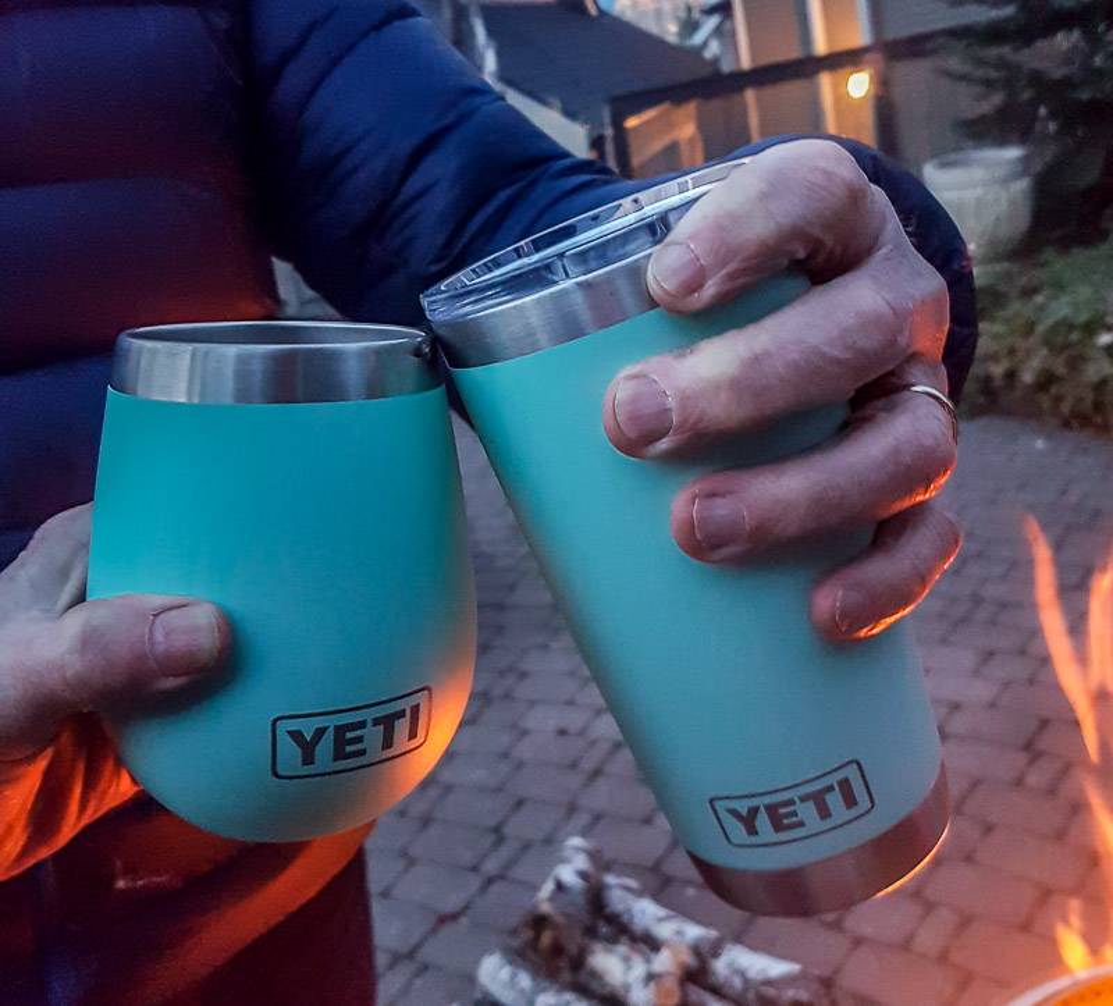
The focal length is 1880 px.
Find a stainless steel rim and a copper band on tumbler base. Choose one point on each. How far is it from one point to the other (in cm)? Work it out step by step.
Stainless steel rim: pixel (273, 361), depth ≈ 43.5 cm
Copper band on tumbler base: pixel (836, 870), depth ≈ 48.3 cm
Offset across the image ≈ 18.8 cm
Depth offset = 48.3 - 43.5 = 4.8 cm
Distance = √(offset across the image² + depth offset²) = √(18.8² + 4.8²) = 19.4 cm
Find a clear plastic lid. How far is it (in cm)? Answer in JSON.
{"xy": [572, 248], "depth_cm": 45.2}
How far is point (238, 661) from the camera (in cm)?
45.0
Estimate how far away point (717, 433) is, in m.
0.443
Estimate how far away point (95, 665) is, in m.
0.451
